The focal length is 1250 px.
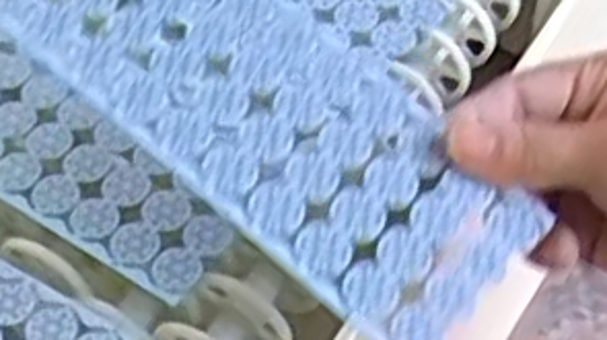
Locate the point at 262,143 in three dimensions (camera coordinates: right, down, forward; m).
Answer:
(-0.013, -0.008, 0.398)

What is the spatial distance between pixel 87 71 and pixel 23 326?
0.09m

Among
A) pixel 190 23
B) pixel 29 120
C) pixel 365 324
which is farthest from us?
pixel 29 120

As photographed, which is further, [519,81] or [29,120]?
[29,120]

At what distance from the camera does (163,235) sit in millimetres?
445

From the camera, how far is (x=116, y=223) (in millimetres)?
450

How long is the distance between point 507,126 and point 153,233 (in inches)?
5.11

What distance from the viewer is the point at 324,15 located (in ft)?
1.69

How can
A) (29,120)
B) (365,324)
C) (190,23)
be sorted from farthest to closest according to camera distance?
(29,120) > (190,23) > (365,324)

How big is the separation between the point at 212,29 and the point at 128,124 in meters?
0.05

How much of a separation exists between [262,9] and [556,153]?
0.360 feet

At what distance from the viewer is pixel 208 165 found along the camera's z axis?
39.0 cm

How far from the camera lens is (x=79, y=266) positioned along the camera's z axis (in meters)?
0.44

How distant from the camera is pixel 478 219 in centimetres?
40.4

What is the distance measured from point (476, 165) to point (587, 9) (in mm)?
440

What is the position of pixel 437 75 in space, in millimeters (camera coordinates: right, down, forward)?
(55, -39, 522)

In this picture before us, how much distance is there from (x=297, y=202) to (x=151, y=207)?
8.3 cm

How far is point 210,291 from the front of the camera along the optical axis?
1.468 feet

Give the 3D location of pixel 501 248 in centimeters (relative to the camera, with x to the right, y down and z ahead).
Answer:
(6.3, 2.5, 40.1)

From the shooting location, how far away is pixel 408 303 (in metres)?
0.38

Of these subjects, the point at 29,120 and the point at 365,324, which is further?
the point at 29,120

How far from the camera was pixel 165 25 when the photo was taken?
1.357 feet

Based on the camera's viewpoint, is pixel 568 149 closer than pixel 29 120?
Yes
